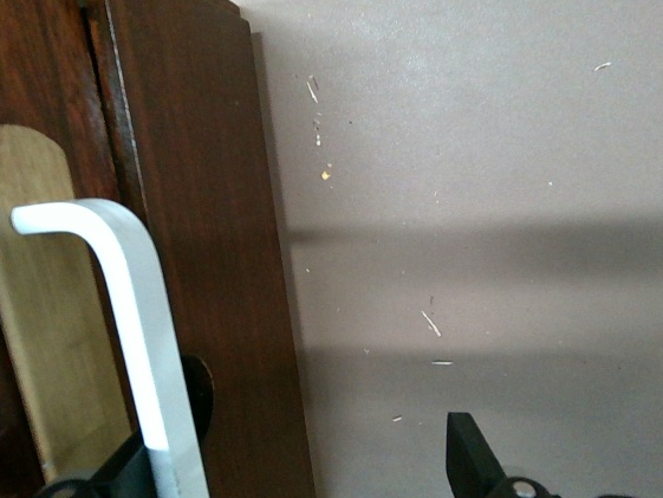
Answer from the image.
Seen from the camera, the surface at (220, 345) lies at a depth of 20.1 cm.
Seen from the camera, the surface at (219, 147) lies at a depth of 20.7 cm.
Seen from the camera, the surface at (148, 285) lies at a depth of 12.3 cm.
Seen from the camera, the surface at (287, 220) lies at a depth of 26.6 cm.
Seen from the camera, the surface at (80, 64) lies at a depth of 14.8 cm.
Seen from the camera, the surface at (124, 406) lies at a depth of 15.1 cm.
